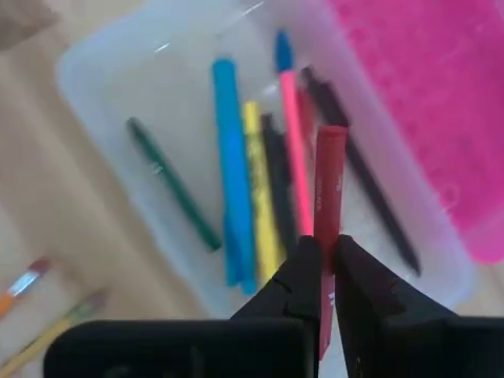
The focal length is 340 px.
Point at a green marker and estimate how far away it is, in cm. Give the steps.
Location: (164, 169)
Endpoints: (129, 120), (216, 249)
Apparent span = sqrt((216 - 129)^2 + (249 - 120)^2) = 156 px
Physical span ≈ 8.7 cm
Depth = focal length * physical span / apparent span = 340 * 8.7 / 156 = 19.0 cm
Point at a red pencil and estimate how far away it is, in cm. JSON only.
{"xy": [332, 138], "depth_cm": 9.2}
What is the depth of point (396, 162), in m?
0.192
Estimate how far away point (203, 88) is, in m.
0.197
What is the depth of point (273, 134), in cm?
19.5
